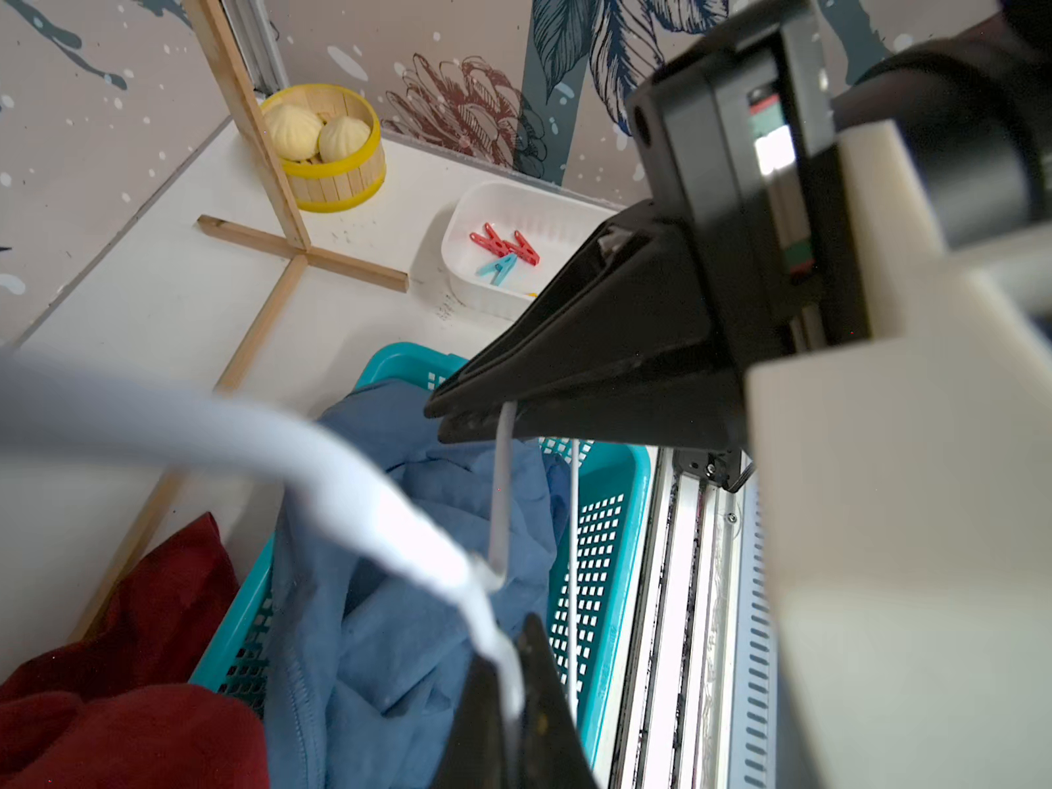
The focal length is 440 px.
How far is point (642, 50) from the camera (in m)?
0.548
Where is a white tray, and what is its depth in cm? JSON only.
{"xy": [556, 220], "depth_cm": 59.0}
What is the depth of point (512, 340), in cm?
13.0
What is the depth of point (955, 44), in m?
0.092
